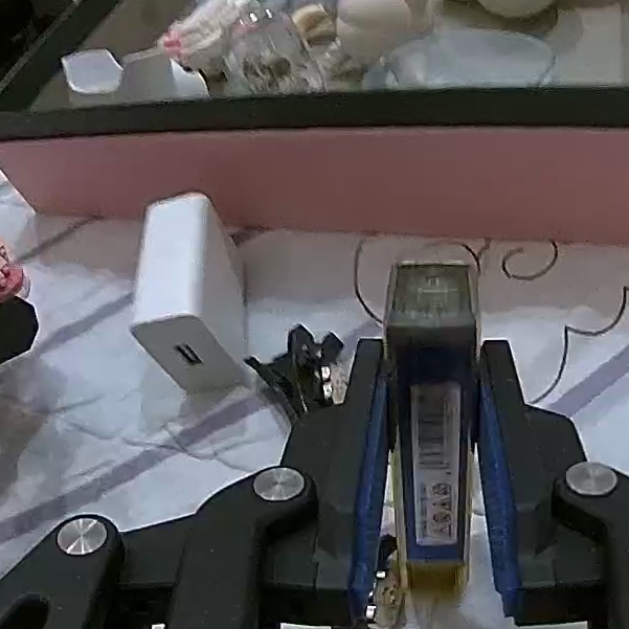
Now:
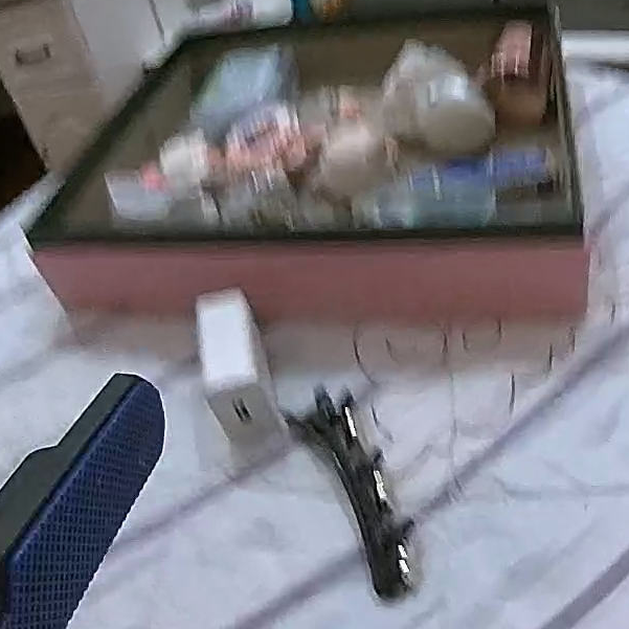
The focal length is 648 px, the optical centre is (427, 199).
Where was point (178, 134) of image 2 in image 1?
[190, 4]
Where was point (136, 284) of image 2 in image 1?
[95, 180]
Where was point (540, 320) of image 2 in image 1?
[613, 245]
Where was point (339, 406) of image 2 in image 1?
[310, 356]
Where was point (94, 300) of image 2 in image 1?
[63, 205]
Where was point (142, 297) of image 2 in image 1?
[113, 201]
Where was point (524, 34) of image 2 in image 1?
out of view
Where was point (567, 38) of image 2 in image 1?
out of view
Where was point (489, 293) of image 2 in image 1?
[541, 200]
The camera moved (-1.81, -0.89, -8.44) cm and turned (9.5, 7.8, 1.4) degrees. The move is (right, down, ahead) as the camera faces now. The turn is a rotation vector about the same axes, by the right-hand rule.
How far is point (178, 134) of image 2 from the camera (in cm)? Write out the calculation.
In image 1: (190, 4)
Lens distortion: too large to triangulate
Estimated depth ≈ 44.8 cm
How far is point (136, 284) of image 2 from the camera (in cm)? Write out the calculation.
In image 1: (95, 180)
Lens distortion: too large to triangulate
Estimated depth ≈ 29.6 cm
